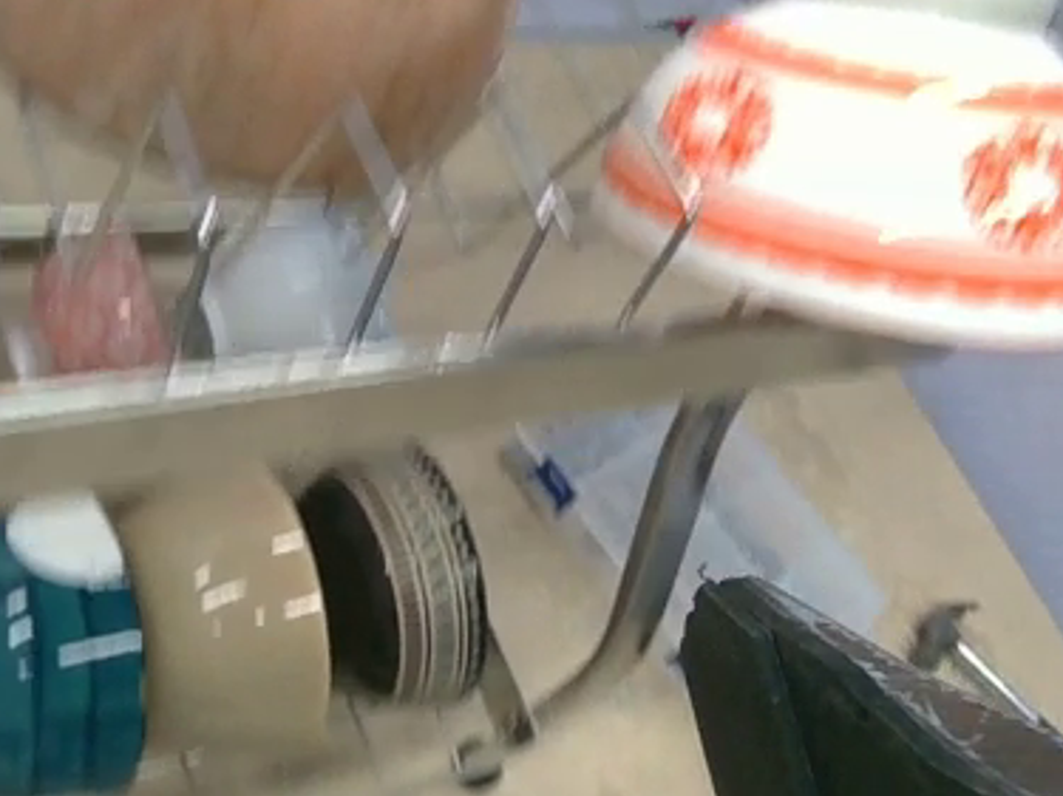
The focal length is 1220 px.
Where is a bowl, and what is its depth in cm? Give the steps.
Position in the image: (905, 177)
Edge pixels: (851, 326), (910, 9)
Apparent span = √((910 - 851)² + (326 - 9)²) = 322 px
Physical span ≈ 6.0 cm
Distance from the camera = focal length × physical span / apparent span = 1220 × 6.0 / 322 = 22.7 cm
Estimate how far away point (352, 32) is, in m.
0.222
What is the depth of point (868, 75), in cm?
21.6
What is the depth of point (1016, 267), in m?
0.210
